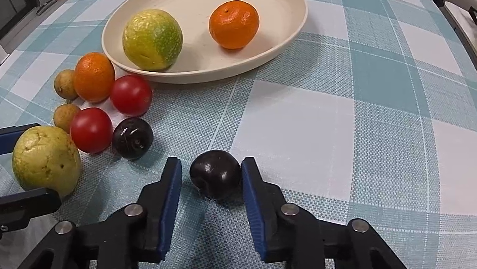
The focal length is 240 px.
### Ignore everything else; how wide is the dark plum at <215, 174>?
roughly 2.4 centimeters

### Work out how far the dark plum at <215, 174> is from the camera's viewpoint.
roughly 11.1 centimeters

